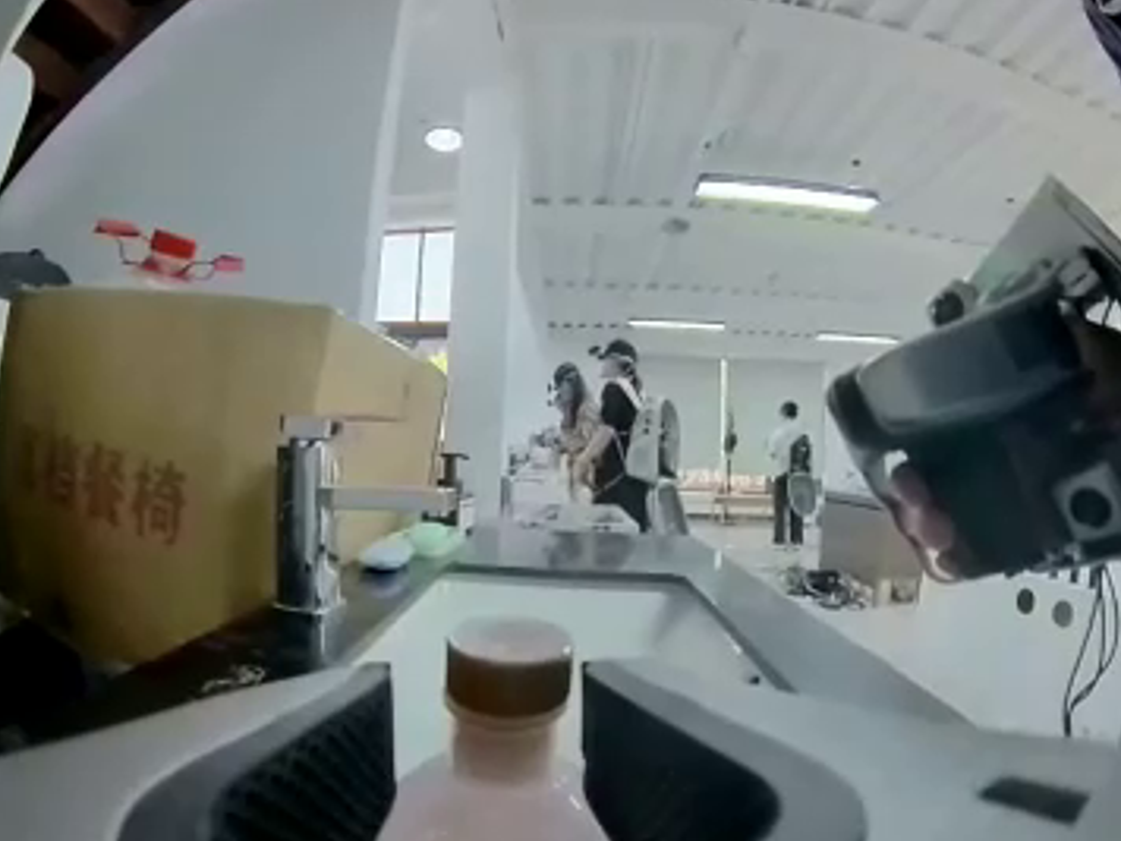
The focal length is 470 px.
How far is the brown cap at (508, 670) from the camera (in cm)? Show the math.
Actual size: about 2.7 cm
Edges: (448, 670), (571, 670)
Size in pixels = 571 - 448 = 123 px
Distance from the camera = focal length * actual size / size in pixels = 470 * 2.7 / 123 = 10.3 cm
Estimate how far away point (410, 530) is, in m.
0.668
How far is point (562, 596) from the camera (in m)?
0.558
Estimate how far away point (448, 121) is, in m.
2.360
